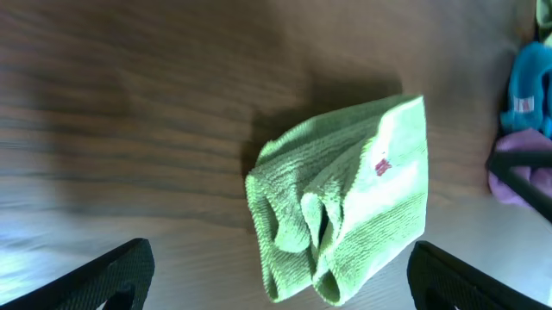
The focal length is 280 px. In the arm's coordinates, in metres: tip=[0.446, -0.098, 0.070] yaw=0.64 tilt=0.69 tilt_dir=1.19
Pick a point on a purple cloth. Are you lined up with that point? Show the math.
Purple cloth: at (528, 140)
Going straight down, the gripper lands at: (194, 199)
Offset right in the image ≈ 0.415 m
Offset up in the image ≈ 0.025 m
Image right, in the arm's axes = (cos(yaw), sin(yaw)) = (cos(0.64), sin(0.64)) = (0.802, 0.597)
Image up, in the arm's axes = (-sin(yaw), cos(yaw)) = (-0.597, 0.802)
Move = offset right × image right + offset up × image up = 0.415 × (0.802, 0.597) + 0.025 × (-0.597, 0.802) = (0.318, 0.268) m
Goal = tip + move = (0.446, -0.098) + (0.318, 0.268) = (0.764, 0.170) m
Distance to move = √(0.318² + 0.268²) = 0.416 m
Lined up (within 0.02 m)? 0.416 ≥ 0.02, so no
